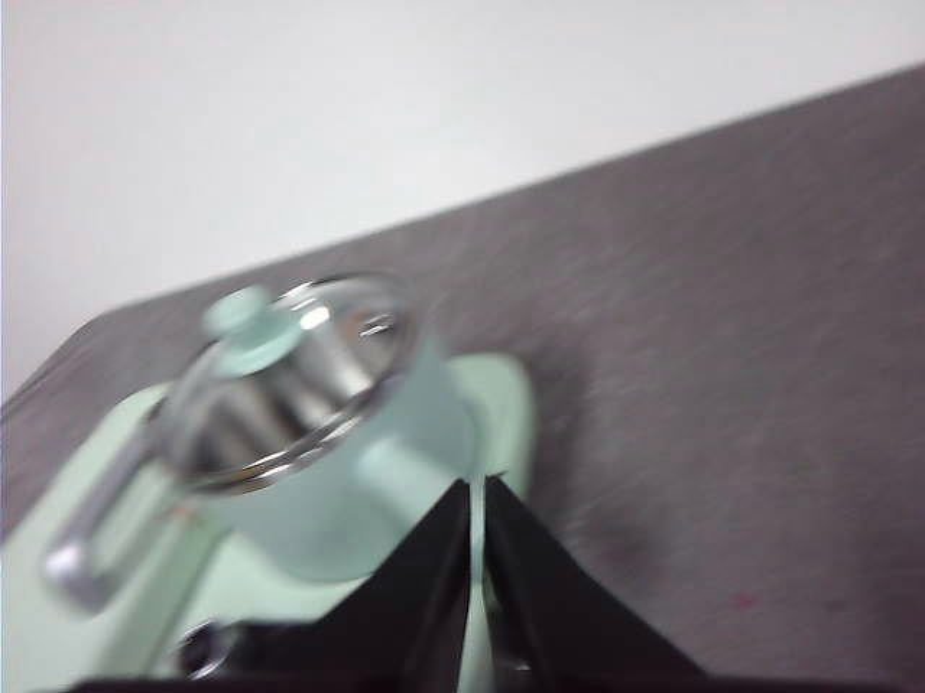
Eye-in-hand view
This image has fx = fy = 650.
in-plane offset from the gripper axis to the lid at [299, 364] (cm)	left: 9.6, down: 6.8
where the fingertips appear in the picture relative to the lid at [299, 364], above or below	below
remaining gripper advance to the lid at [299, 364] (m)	0.225
